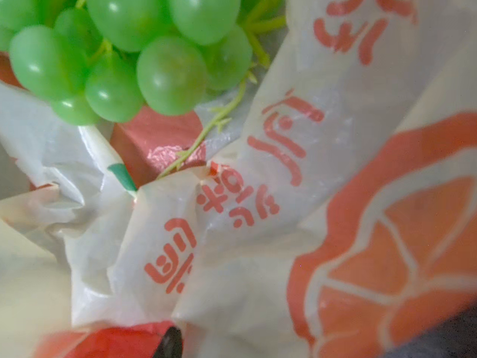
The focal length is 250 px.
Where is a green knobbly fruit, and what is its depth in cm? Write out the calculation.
Pixel: (171, 64)
Opposite edges: (139, 84), (205, 66)
Size in the image = √((205 − 139)² + (84 − 66)²) = 68 px
Actual size ≈ 1.8 cm
Depth = focal length × actual size / size in the image = 250 × 1.8 / 68 = 6.6 cm
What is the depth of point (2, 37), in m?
0.086
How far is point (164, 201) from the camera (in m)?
0.092
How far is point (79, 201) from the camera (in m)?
0.109
